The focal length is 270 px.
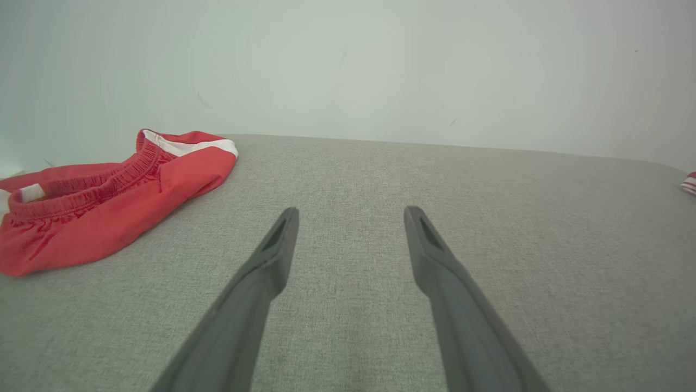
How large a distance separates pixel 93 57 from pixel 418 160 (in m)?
0.729

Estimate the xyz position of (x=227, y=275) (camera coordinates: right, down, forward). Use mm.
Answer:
(-98, 54, 209)

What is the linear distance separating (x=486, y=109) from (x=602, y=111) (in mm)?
293

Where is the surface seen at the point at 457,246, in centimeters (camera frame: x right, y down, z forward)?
(10.0, 3.6, 24.2)

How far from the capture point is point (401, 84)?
57.5 centimetres

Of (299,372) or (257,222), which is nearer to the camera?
(299,372)

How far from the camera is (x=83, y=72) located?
0.550 meters

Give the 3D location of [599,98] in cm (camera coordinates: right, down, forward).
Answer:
(59.2, -25.9, 59.0)

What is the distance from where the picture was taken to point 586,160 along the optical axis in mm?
444

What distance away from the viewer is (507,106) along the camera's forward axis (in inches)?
23.66

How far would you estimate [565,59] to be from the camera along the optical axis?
0.547 metres

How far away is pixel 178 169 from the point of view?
27.7 centimetres

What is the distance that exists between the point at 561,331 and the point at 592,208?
20.3 cm

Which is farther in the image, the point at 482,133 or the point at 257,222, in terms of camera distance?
the point at 482,133

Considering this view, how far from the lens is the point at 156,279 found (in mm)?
203

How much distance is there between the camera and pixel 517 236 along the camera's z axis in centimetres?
25.7

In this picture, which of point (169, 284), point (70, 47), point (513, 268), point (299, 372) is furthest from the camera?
point (70, 47)

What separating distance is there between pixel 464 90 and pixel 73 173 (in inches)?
26.73

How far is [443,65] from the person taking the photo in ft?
1.825

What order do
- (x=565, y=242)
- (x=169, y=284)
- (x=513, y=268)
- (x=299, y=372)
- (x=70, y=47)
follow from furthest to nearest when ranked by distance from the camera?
(x=70, y=47), (x=565, y=242), (x=513, y=268), (x=169, y=284), (x=299, y=372)

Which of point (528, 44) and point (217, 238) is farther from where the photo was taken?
point (528, 44)

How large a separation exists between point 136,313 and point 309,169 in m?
0.230

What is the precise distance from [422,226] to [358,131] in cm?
56.9
